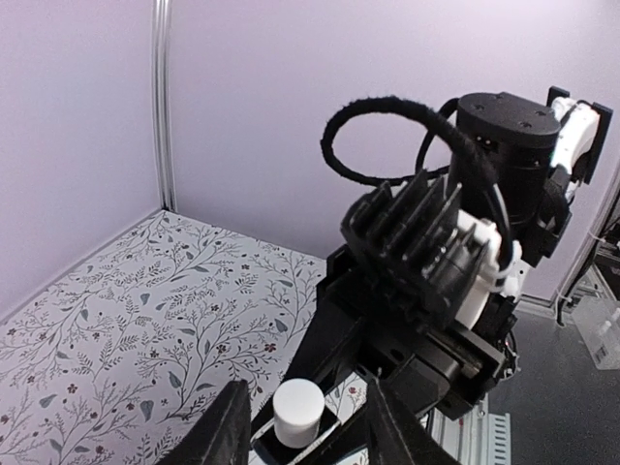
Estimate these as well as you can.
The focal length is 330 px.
The spot at x=257, y=73 lies at roughly 0.628 m from the camera.
Measured from the camera, the spot at x=437, y=63 is 0.505 m away.
The spot at x=296, y=178 and the spot at x=202, y=128 are 0.259 m apart.
From the viewpoint of this photo, the spot at x=202, y=128 is 0.731 m away.
